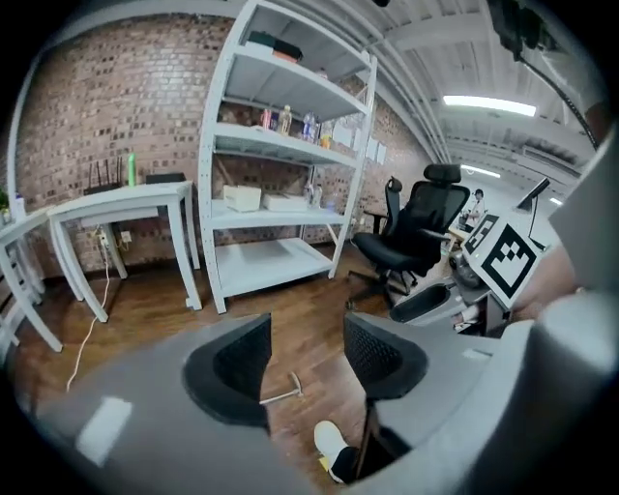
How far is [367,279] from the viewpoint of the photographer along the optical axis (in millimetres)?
1246

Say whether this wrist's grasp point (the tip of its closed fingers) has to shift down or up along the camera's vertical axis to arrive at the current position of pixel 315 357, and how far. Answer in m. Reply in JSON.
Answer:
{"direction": "down", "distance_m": 0.546}

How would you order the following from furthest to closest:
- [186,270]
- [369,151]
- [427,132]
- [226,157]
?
[427,132] → [369,151] → [226,157] → [186,270]

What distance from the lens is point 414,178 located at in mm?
2971

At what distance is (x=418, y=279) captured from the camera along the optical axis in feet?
5.195

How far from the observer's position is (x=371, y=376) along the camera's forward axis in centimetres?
7.8

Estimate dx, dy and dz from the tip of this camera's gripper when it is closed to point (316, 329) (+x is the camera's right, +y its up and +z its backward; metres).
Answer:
(0.028, -0.473, -0.729)

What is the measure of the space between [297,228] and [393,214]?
43.32 inches

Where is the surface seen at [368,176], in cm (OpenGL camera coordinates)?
(83.9, 101.5, -196.4)

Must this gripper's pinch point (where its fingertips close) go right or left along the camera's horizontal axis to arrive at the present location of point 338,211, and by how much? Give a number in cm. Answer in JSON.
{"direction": "right", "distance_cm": 34.9}

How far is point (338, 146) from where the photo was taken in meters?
1.470

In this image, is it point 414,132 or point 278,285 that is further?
point 414,132

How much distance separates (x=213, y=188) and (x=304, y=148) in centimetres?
80.1

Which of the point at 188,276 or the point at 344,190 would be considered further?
the point at 344,190

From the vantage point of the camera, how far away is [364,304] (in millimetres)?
1110

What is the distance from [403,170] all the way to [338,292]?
9.518 ft

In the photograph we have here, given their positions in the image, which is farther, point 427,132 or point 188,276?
point 427,132

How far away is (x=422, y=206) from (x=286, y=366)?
1.384 meters

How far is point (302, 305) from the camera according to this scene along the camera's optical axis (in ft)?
3.288

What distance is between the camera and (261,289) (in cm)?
107.5

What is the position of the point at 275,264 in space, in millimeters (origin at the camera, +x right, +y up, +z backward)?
(-278, -150, -1109)

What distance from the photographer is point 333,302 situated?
108.5cm

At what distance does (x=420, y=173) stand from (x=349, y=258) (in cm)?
335.6

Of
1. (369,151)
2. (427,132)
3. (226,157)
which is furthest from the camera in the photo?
(427,132)

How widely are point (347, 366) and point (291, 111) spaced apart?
1867mm

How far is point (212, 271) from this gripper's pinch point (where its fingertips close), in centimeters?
76.4

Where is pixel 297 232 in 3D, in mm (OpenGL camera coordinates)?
(-157, 146, -1676)
